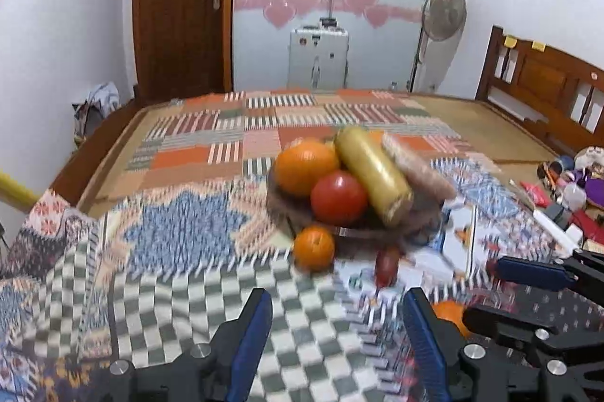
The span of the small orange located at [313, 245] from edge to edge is 0.033 metres.
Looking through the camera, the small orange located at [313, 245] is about 0.232 metres away.
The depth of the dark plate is 0.288 metres.
